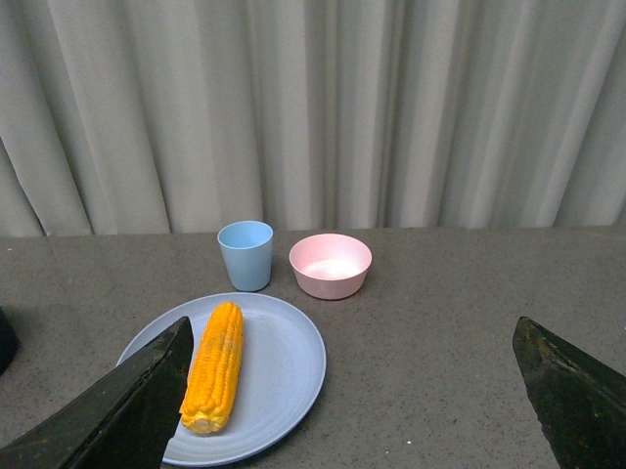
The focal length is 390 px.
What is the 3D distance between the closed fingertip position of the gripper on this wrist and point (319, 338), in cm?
35.7

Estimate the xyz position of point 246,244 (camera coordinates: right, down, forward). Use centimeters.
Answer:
(-10.0, 0.8, 58.6)

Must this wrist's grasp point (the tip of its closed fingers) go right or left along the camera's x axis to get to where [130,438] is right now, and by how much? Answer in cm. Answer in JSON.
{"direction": "left", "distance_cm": 4.2}

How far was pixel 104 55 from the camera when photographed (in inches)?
21.56

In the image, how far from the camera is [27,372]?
1.457 ft

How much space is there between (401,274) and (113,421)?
567 mm

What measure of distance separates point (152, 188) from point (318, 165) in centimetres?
29.3

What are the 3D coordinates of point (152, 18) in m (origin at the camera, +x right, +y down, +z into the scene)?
(-0.230, -0.315, 0.549)

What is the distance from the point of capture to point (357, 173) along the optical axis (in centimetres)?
69.6

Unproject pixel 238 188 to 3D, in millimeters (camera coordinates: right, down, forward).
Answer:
(-132, -90, 681)

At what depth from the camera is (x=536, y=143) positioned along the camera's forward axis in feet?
2.223

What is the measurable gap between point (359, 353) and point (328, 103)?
1.327ft

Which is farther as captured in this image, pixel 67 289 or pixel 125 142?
pixel 125 142

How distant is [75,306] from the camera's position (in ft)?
1.794

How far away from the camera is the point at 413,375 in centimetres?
43.3

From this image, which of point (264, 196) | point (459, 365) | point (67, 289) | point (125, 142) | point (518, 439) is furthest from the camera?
point (264, 196)

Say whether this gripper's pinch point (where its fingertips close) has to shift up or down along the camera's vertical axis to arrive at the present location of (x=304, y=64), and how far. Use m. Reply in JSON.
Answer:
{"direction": "up", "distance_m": 0.285}

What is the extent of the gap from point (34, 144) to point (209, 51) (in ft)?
1.066

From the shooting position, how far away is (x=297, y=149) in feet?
2.157

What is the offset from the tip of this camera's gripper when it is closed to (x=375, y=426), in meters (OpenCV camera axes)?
(0.052, 0.161, 0.280)

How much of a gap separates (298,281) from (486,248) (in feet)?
1.120

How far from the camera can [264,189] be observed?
2.348 ft

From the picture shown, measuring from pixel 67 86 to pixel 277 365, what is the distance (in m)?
0.534

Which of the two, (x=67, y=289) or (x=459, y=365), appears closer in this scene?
(x=459, y=365)

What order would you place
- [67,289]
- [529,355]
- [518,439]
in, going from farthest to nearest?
[67,289]
[518,439]
[529,355]

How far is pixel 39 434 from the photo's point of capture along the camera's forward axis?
62 millimetres

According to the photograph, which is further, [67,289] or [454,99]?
[454,99]
